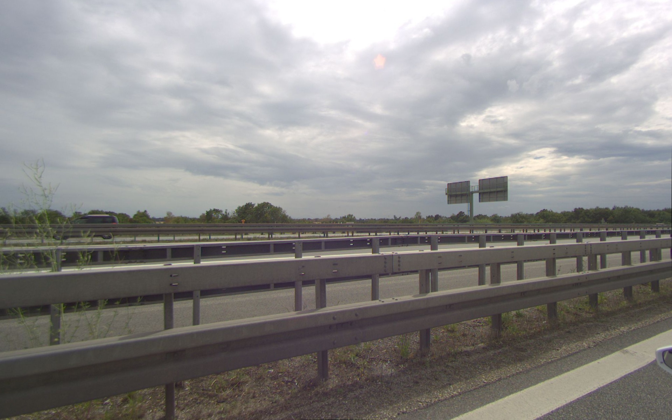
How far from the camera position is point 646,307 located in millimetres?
5886

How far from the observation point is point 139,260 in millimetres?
3888

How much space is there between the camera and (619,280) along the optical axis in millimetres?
5675

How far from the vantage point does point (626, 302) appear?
612 centimetres

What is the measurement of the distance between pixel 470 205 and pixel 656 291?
63.3m

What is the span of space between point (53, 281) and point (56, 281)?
149 mm

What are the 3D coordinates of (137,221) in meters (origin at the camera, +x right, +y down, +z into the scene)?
(-10.31, 0.46, 17.62)

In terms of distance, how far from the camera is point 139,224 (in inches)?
780

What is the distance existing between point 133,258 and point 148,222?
15849 mm

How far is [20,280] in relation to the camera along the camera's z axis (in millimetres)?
7284

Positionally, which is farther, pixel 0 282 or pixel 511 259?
pixel 0 282

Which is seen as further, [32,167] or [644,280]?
[644,280]

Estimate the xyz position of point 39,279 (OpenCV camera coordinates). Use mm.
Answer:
(-6405, 1380, 7383)

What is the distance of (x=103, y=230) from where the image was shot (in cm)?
1668

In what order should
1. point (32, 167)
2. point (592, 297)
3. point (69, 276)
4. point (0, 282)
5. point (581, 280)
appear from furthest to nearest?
point (69, 276) > point (0, 282) > point (592, 297) > point (581, 280) > point (32, 167)

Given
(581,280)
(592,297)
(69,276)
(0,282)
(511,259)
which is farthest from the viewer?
(69,276)

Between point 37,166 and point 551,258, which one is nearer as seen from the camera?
point 37,166

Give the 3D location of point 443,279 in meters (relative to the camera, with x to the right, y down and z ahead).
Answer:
(2.51, 1.54, 8.21)

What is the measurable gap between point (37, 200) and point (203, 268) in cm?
670

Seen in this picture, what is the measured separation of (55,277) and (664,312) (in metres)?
11.8

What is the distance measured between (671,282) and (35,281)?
1406 centimetres

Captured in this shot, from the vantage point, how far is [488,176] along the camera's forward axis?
64.7m

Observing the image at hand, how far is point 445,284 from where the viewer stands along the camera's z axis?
772 centimetres
